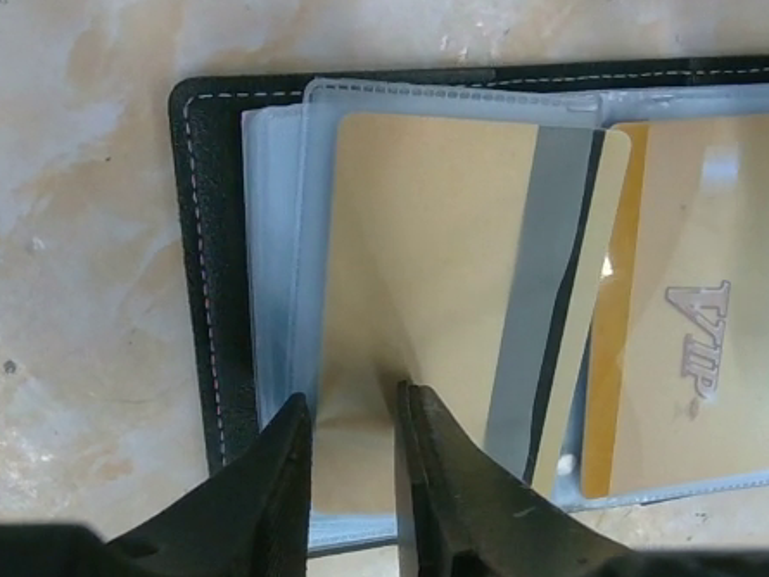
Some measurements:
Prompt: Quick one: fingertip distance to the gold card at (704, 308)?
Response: Close to 8.0 centimetres.

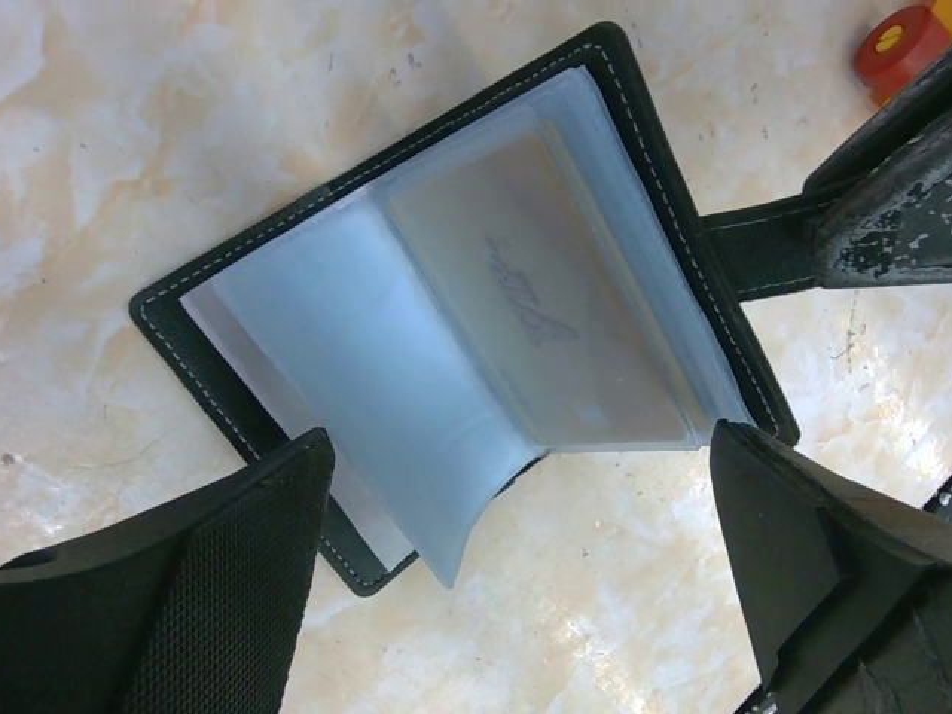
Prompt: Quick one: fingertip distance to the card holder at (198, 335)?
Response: Close to 8.9 centimetres.

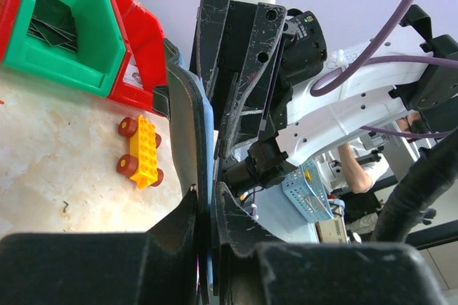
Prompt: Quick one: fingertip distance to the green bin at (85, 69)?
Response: Close to 25.3 centimetres.

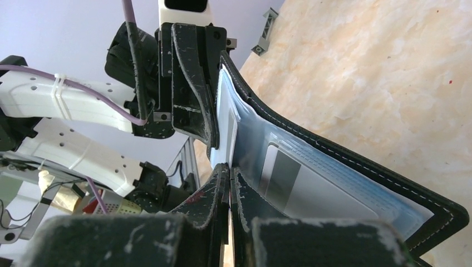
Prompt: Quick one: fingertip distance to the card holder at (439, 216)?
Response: Close to 10.1 centimetres.

